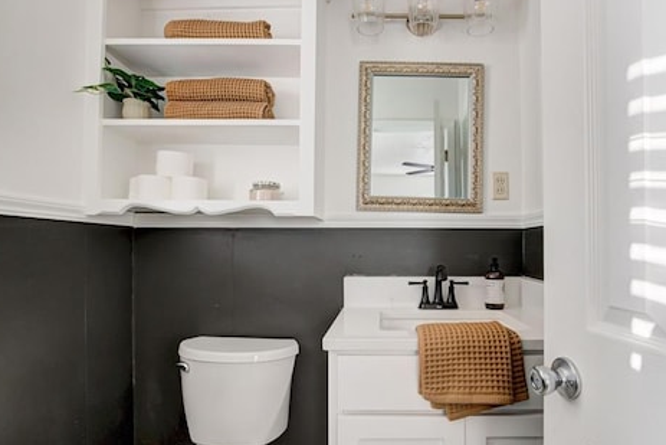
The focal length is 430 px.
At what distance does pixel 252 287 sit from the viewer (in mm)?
1766

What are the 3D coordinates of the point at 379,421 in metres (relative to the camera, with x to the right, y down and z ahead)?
(0.13, 0.56, 1.17)

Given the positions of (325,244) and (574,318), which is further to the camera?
(325,244)

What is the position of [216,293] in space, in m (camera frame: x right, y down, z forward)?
(-0.46, 0.29, 1.78)

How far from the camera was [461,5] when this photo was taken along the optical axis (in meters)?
1.74

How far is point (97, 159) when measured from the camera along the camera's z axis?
153 centimetres

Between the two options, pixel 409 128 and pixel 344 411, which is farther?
pixel 409 128

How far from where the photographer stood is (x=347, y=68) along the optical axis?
69.9 inches

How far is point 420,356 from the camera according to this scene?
1.15m

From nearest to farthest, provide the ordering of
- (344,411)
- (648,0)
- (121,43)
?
(648,0) → (344,411) → (121,43)

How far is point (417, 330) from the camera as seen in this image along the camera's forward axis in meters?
1.21

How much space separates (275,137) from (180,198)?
41 cm

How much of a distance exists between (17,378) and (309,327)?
913mm

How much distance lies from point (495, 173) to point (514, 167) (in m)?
0.08

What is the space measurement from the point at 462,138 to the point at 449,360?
94 cm

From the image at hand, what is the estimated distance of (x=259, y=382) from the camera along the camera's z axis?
1488mm

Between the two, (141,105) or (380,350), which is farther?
(141,105)

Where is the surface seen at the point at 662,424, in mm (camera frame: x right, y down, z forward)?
(379, 231, 450)

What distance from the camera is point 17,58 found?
1.25 metres

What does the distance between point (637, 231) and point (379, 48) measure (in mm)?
1460

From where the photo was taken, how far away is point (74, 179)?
1.48 metres

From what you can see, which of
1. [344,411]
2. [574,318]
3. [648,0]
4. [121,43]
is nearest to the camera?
[648,0]

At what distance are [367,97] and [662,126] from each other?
1339 mm
